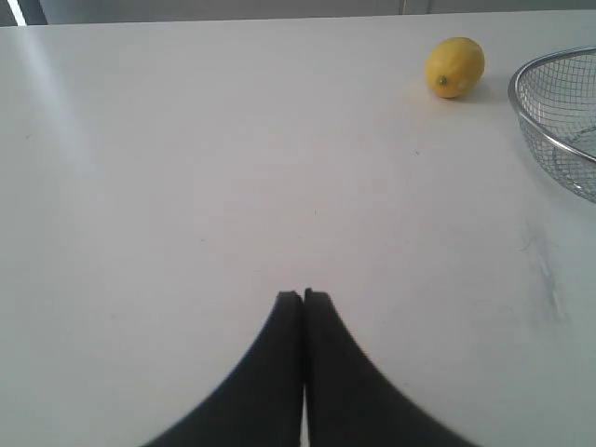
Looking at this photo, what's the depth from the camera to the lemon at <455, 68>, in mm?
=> Approx. 457 millimeters.
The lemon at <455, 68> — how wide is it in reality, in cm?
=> Approx. 5.8 centimeters.
